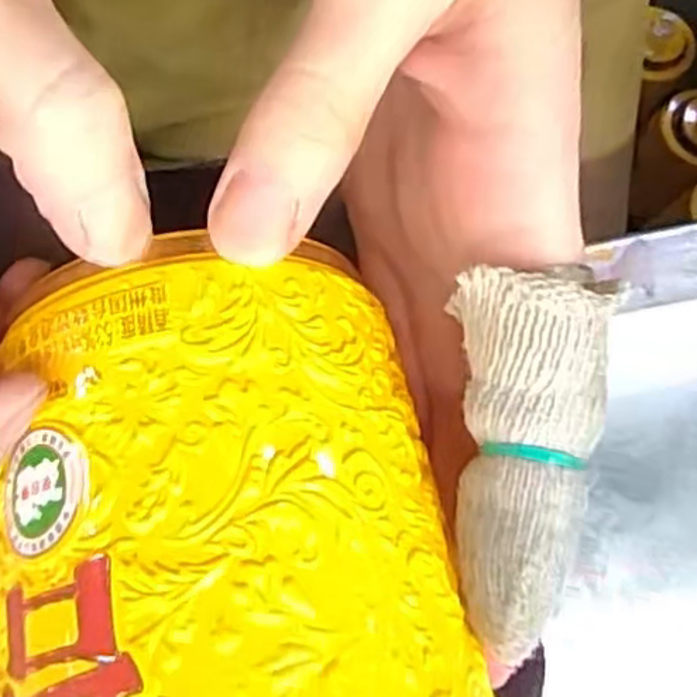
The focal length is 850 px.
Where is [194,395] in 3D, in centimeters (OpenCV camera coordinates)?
(-2.6, 0.8, 14.1)

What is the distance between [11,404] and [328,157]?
0.070 metres

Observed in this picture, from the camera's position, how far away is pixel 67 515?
13.6cm

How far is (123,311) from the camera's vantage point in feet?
0.477

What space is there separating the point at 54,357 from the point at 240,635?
0.057 meters

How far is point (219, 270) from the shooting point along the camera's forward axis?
0.151 metres

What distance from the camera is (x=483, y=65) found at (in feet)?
0.501

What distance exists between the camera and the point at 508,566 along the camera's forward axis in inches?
6.00

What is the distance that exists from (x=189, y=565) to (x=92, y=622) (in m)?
0.017

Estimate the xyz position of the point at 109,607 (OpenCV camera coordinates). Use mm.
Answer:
(-37, 39, 129)

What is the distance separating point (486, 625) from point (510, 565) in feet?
0.038

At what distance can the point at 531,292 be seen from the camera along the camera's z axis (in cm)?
14.7

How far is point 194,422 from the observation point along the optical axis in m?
0.139

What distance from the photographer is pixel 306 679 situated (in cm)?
12.7

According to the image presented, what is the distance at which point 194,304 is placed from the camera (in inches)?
5.79

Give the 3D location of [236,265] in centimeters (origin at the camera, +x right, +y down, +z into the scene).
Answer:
(-2.1, -1.5, 15.2)

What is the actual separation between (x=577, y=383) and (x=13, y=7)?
0.113m
